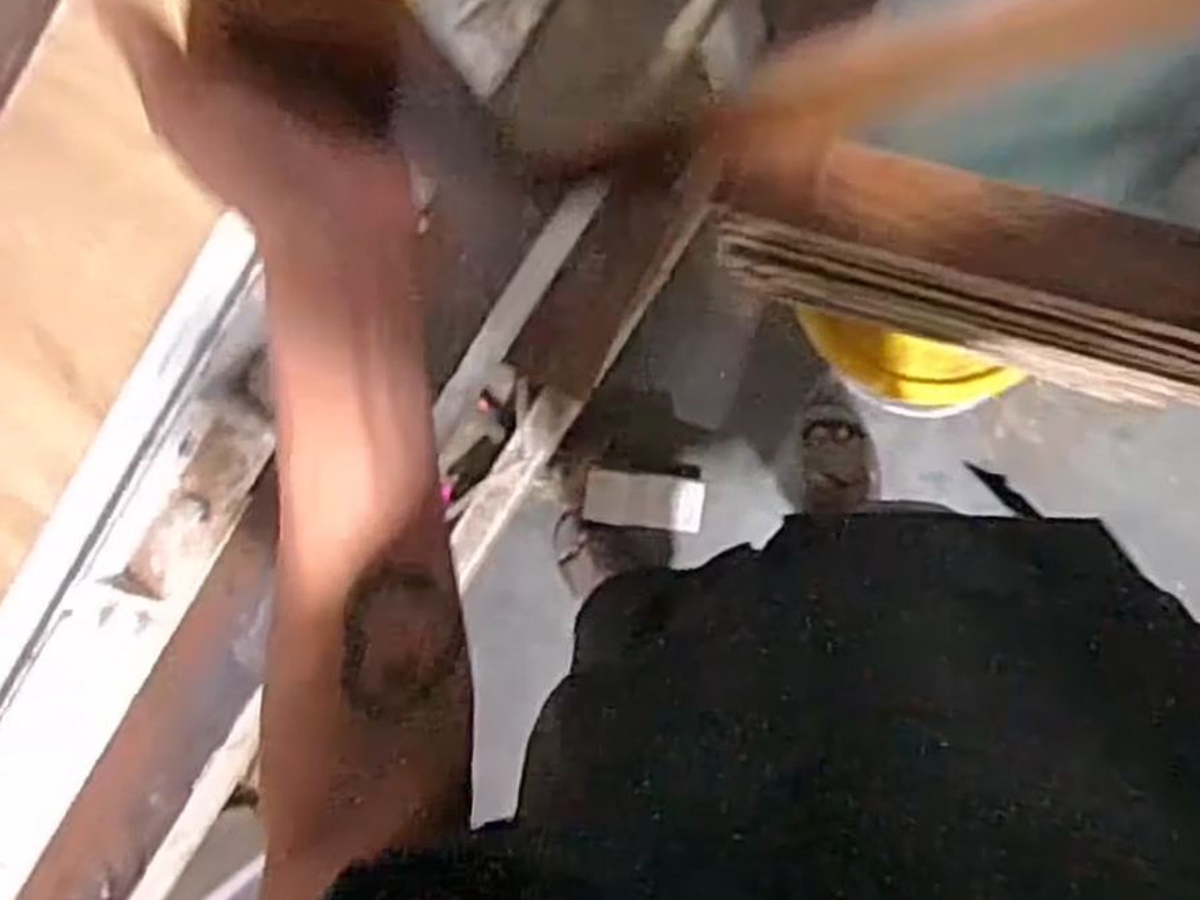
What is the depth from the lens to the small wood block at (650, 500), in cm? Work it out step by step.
Edges: (583, 493), (703, 507)
Physical span across the line of sight ~ 16.5 cm
Span in the image = sqrt((703 - 583)**2 + (507 - 493)**2) = 121 px
Focal length ~ 1050 px
Distance from the camera = focal length * physical span / span in the image = 1050 * 16.5 / 121 = 143.2 cm
